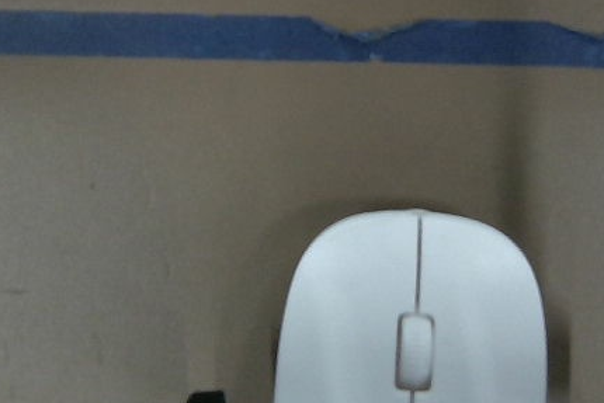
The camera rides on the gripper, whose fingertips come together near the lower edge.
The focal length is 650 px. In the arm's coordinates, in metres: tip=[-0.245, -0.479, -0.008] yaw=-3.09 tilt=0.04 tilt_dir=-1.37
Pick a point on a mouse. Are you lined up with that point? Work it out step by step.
Mouse: pixel (412, 392)
Spot straight below the gripper: (420, 402)
Error right in the image ≈ -0.003 m
Error up in the image ≈ 0.013 m
Image right, in the arm's axes = (cos(yaw), sin(yaw)) = (cos(-3.09), sin(-3.09)) = (-0.999, -0.052)
Image up, in the arm's axes = (-sin(yaw), cos(yaw)) = (0.052, -0.999)
Move = error right × image right + error up × image up = -0.003 × (-0.999, -0.052) + 0.013 × (0.052, -0.999) = (0.004, -0.013) m
New position = tip + move = (-0.245, -0.479) + (0.004, -0.013) = (-0.241, -0.492) m
Distance to move = √(0.004² + (-0.013)²) = 0.014 m
Lined up (within 0.02 m)? 0.014 < 0.02, so yes
